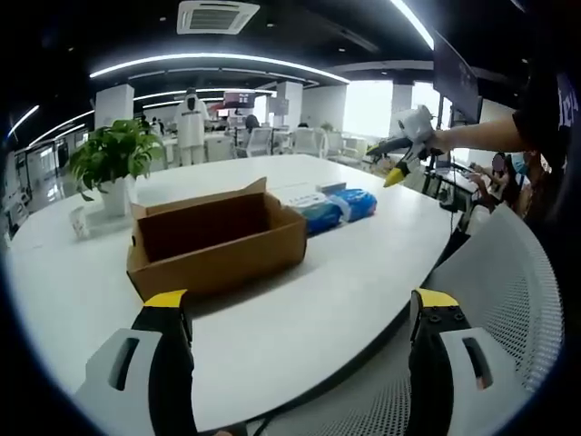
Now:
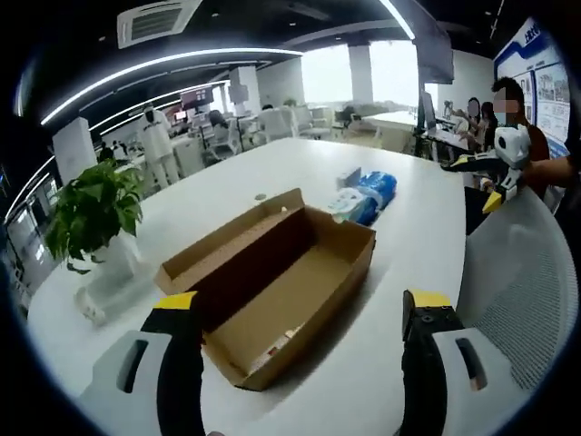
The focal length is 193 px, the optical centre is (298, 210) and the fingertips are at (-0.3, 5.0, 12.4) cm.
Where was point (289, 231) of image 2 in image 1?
[245, 207]
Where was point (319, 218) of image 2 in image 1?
[272, 203]
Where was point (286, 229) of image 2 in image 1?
[243, 204]
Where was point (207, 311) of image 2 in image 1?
[156, 242]
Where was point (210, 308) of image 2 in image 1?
[159, 242]
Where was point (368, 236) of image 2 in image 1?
[295, 220]
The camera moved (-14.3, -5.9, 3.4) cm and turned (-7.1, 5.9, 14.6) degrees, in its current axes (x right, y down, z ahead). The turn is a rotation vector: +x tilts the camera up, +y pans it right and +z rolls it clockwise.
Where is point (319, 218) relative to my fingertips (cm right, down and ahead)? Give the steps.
Match in image 1: (272, 203)
Lens distortion: small
Corrected for the turn = (272, 203) rotated by (7.1, -5.9, -14.6) degrees = (247, 188)
Parallax in x = 247 - 319 = -72 px
Pixels from centre = 247 - 298 = -51 px
Depth = (focal length * move right - pixels from centre * move ahead) / parallax = (193 * (-14.3) - (-51) * 3.4) / (-72) = (-2759.9 - (-173.4)) / (-72) = -2586.5 / (-72) = 35.9 cm
Right of the camera: about 3.8 cm
Down from the camera: about 1.6 cm
From the fingertips = (right, down, depth) - fingertips = (3.8, 1.6, 35.9) - (-0.3, 5.0, 12.4) = (4.1, -3.4, 23.5) cm
Between the fingers? no
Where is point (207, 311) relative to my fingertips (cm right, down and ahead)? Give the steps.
Match in image 1: (156, 242)
Lens distortion: too large to triangulate
Estimated depth: about 24.8 cm
Right of the camera: about -14.4 cm
Down from the camera: about 15.9 cm
From the fingertips = (right, down, depth) - fingertips = (-14.4, 15.9, 24.8) - (-0.3, 5.0, 12.4) = (-14.1, 10.9, 12.4) cm
Between the fingers? no
